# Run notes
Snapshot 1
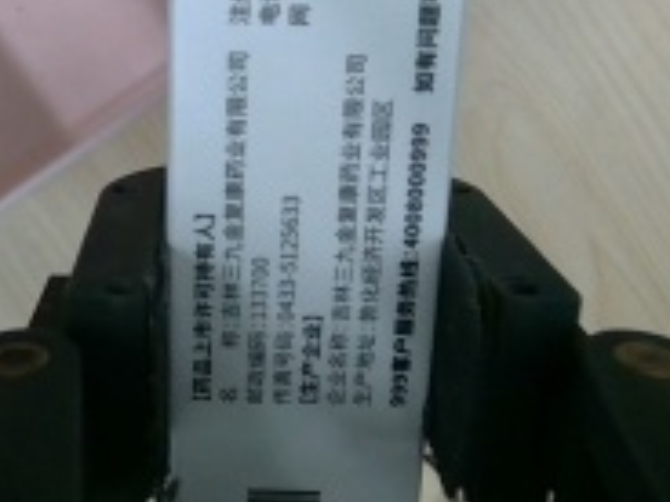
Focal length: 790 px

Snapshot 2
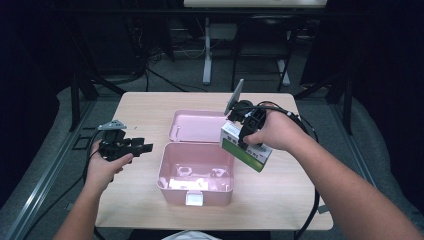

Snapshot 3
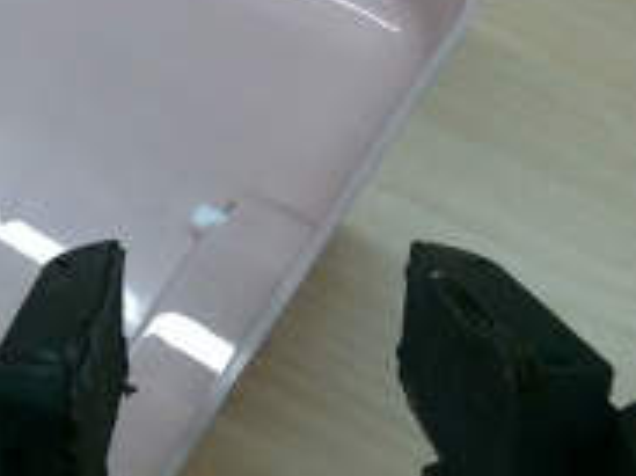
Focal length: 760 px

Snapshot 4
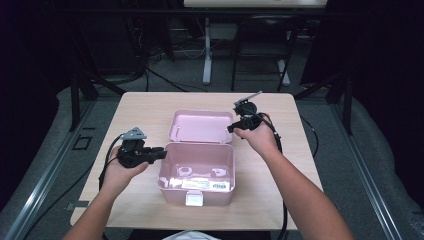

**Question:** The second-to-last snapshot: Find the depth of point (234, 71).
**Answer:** 17.2 cm.

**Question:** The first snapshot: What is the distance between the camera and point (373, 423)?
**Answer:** 9.2 cm.

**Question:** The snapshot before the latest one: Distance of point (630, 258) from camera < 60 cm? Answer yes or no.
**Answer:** Yes.

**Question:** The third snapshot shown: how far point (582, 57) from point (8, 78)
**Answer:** 19.8 cm.

